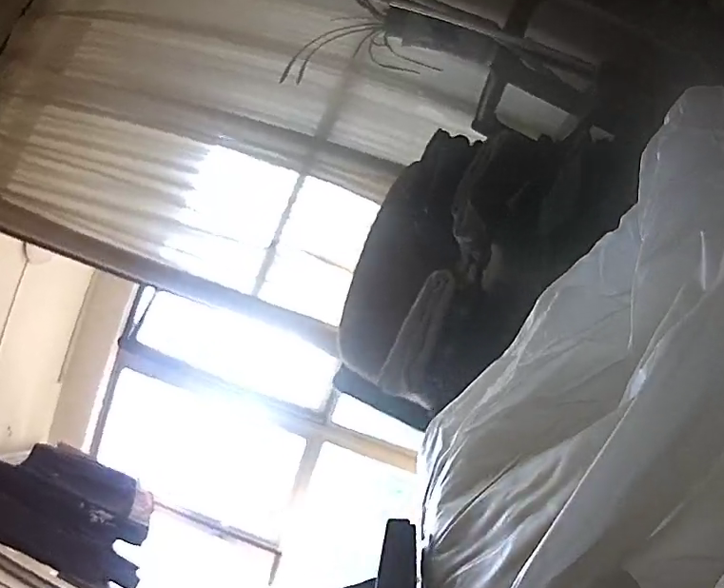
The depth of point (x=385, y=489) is 3.12 meters.
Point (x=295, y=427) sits 3.19 meters from the camera.
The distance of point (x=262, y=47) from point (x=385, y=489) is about 2.36 meters.
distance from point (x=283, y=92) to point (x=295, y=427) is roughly 1.97 meters
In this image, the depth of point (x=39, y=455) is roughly 2.85 meters.
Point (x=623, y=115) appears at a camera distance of 1.05 meters.
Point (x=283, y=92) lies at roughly 1.78 meters from the camera.
